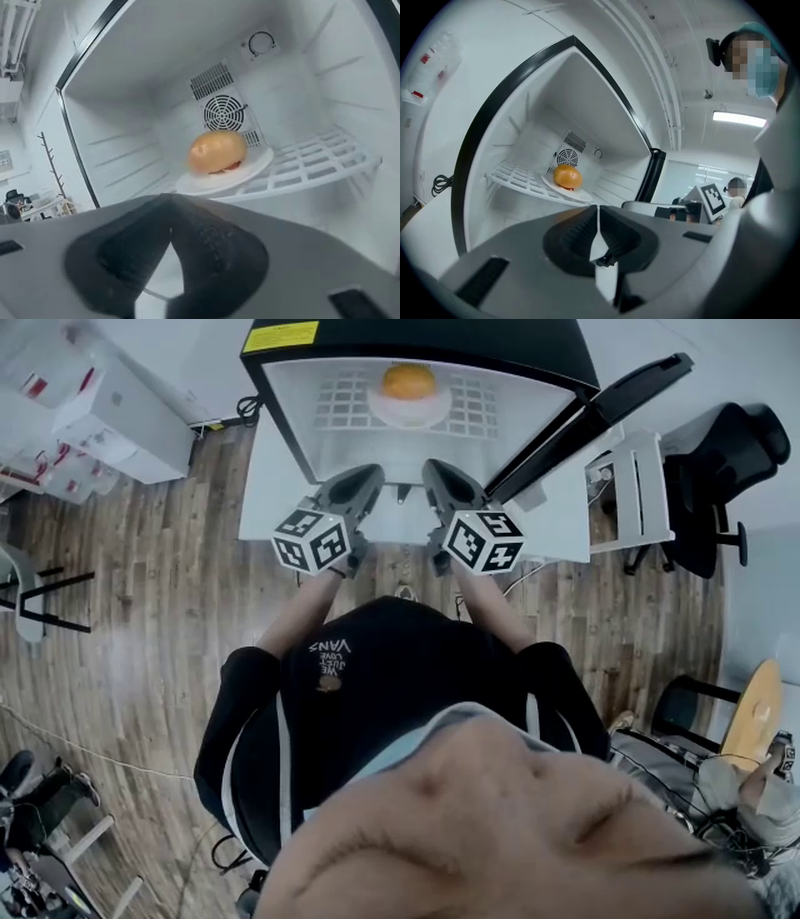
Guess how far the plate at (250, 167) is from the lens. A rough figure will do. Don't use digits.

twenty-three centimetres

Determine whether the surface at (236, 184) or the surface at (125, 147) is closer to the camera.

the surface at (236, 184)

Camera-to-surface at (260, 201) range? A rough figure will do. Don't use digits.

thirty-six centimetres

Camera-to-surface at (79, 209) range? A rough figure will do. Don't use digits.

one hundred ninety-eight centimetres

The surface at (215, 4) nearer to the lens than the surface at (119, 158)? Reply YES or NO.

YES

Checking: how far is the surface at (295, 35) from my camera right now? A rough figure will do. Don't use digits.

twenty centimetres

